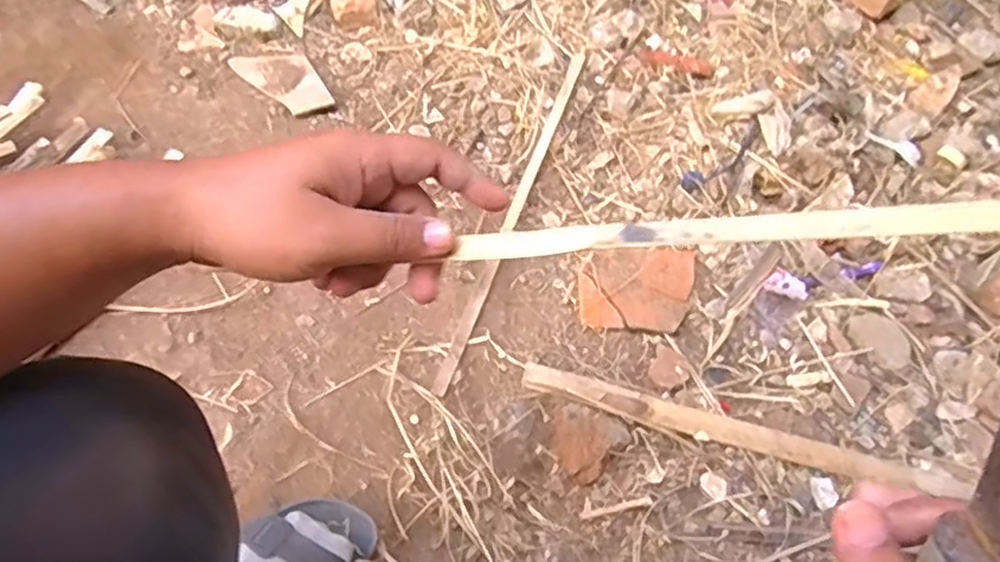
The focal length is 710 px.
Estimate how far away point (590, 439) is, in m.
0.818
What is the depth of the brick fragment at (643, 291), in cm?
93.3
